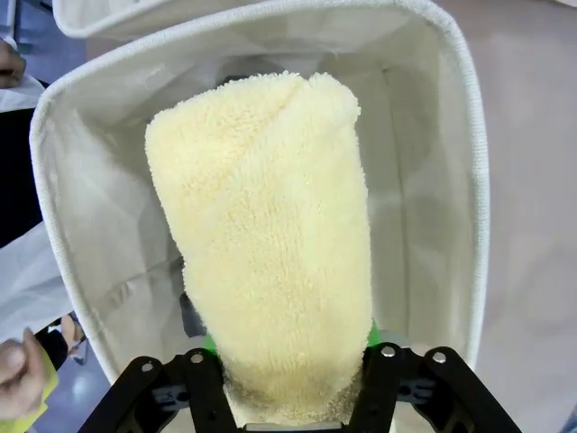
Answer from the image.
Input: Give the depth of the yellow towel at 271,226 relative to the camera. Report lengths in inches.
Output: Approx. 3.6 in
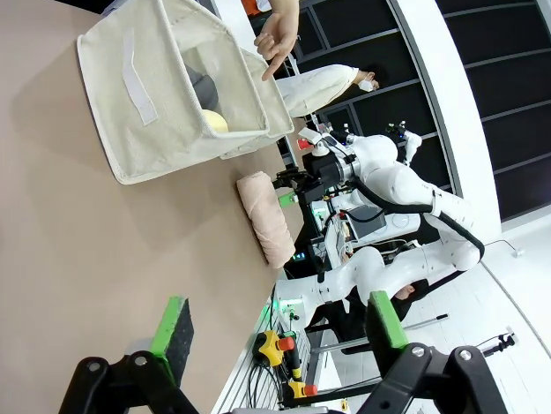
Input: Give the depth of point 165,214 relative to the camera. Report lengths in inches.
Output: Approx. 16.8 in
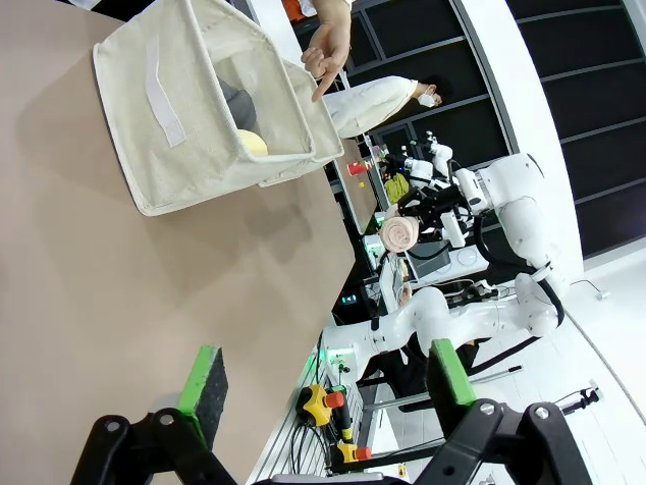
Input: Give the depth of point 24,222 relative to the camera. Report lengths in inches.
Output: Approx. 8.5 in
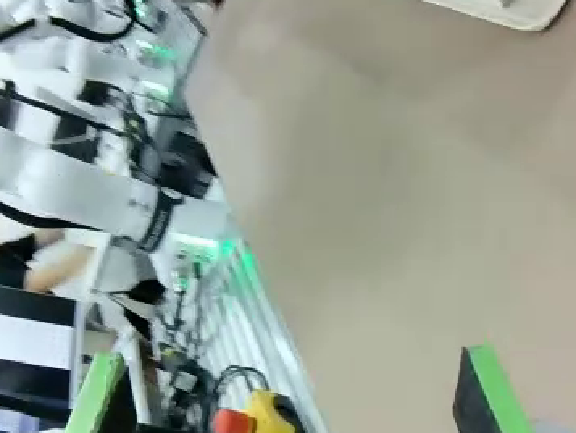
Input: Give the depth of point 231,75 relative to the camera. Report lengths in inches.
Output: Approx. 36.7 in
